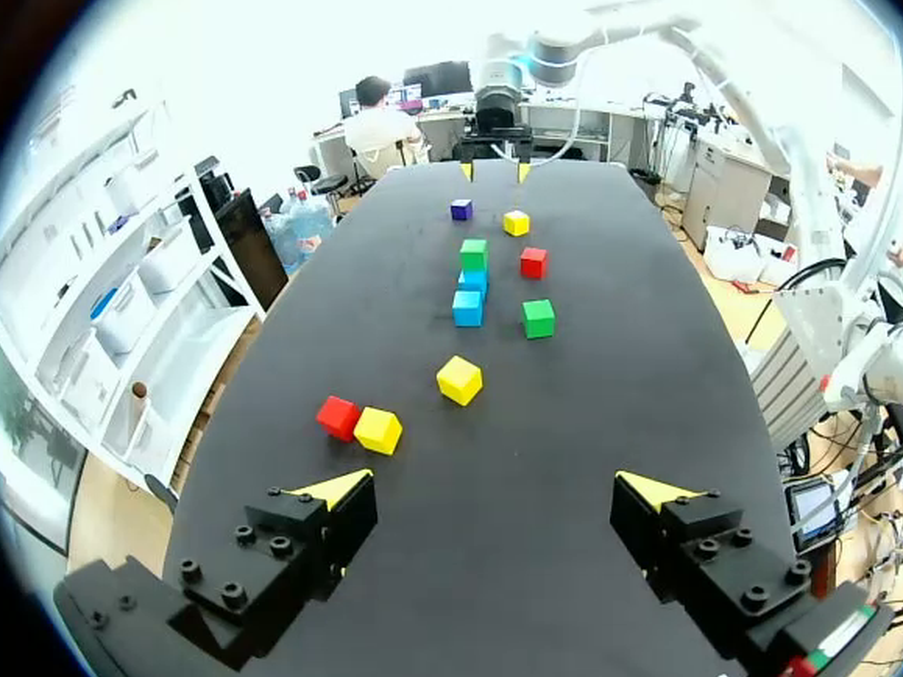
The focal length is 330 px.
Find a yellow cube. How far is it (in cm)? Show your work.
Pixel: (457, 379)
Endpoints: (443, 367), (476, 392)
Apparent span = √((476 − 443)² + (392 − 367)²) = 41 px
Actual span ≈ 3.9 cm
Distance from the camera = focal length × actual span / apparent span = 330 × 3.9 / 41 = 31.4 cm
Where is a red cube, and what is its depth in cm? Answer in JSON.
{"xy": [337, 415], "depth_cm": 28.4}
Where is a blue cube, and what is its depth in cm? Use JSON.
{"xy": [468, 306], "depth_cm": 37.0}
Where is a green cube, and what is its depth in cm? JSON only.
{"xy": [537, 311], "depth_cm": 35.9}
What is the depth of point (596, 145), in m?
2.441
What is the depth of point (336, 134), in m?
2.116
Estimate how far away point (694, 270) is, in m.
0.450
